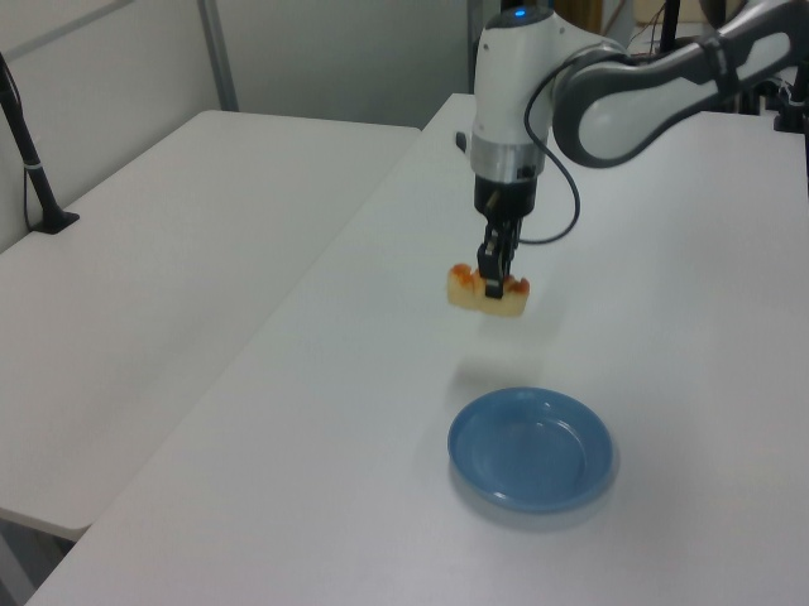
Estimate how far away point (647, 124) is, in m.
0.752
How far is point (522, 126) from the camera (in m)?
0.849
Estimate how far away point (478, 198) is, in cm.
92.9
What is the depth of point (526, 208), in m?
0.922
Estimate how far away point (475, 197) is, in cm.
93.4
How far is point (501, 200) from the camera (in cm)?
90.8
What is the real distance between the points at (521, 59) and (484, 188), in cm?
16.3
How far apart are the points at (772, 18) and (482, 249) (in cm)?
38.3
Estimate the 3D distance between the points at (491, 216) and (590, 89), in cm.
22.1
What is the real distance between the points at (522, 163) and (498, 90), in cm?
9.1
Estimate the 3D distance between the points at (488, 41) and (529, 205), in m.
0.203
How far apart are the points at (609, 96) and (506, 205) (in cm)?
20.4
